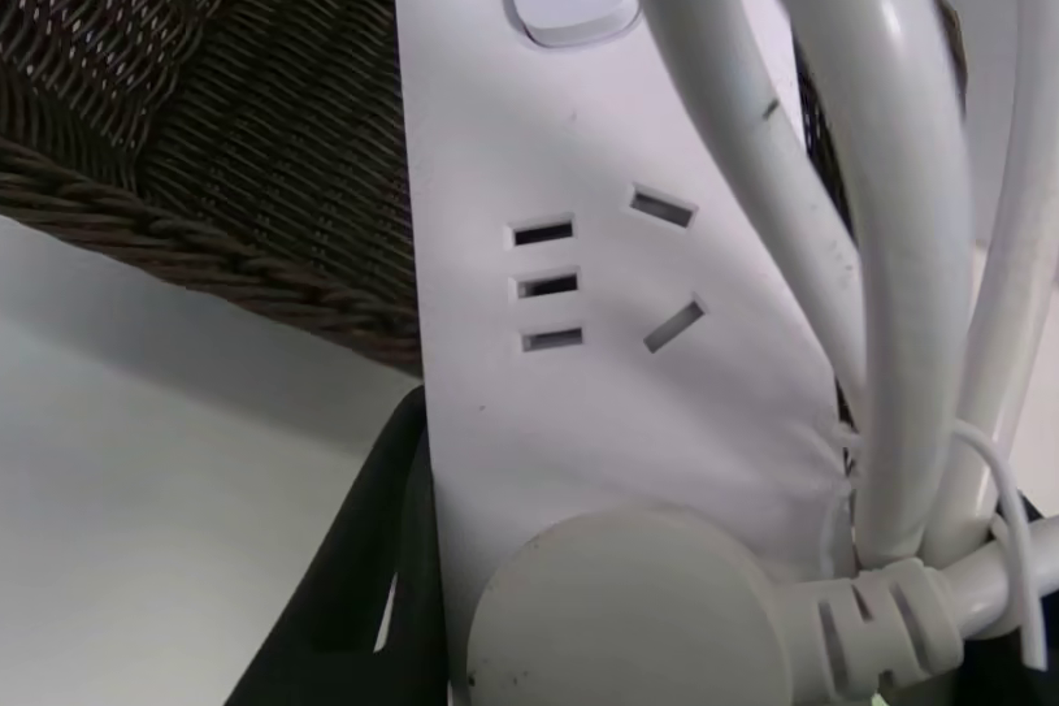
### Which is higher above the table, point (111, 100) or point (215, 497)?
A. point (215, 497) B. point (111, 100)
B.

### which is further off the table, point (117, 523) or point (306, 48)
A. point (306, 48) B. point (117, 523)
A.

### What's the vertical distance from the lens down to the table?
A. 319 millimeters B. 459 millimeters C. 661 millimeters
A.

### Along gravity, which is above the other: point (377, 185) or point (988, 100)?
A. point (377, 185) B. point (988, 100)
B.

